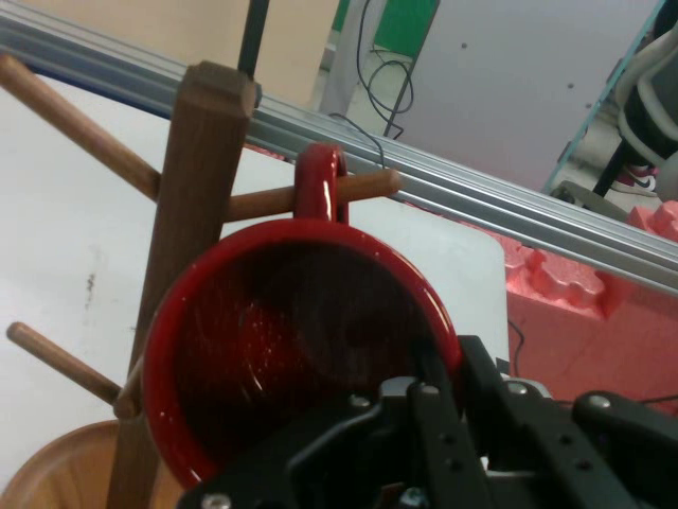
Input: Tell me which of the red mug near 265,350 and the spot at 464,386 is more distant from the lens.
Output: The red mug near 265,350 is farther.
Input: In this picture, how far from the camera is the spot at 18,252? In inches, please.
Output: Its depth is about 21.3in.
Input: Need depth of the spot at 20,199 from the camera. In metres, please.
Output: Roughly 0.586m from the viewpoint.
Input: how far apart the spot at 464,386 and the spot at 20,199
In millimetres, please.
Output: Roughly 536mm.
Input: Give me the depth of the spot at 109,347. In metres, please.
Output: The spot at 109,347 sits about 0.499m away.
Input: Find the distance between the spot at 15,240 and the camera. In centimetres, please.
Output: Roughly 55.0cm from the viewpoint.
